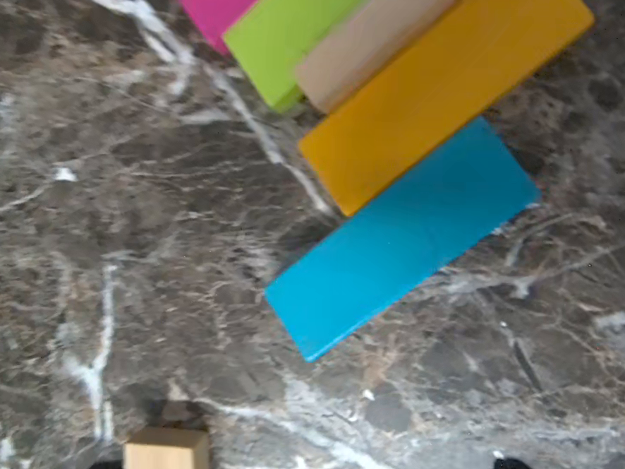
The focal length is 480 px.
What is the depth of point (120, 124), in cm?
19.7
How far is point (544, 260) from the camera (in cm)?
15.5
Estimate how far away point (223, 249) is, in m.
0.186
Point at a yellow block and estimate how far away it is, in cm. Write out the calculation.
Location: (521, 15)
Edges: (411, 44), (472, 118)
Size in pixels = sqrt((472 - 411)^2 + (118 - 44)^2) = 96 px
True size: about 2.9 cm
Distance = focal length * true size / size in pixels = 480 * 2.9 / 96 = 14.5 cm
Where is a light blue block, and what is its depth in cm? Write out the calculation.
Location: (465, 188)
Edges: (282, 320), (511, 156)
Size in pixels = sqrt((511 - 282)^2 + (320 - 156)^2) = 282 px
True size: about 8.9 cm
Distance = focal length * true size / size in pixels = 480 * 8.9 / 282 = 15.1 cm
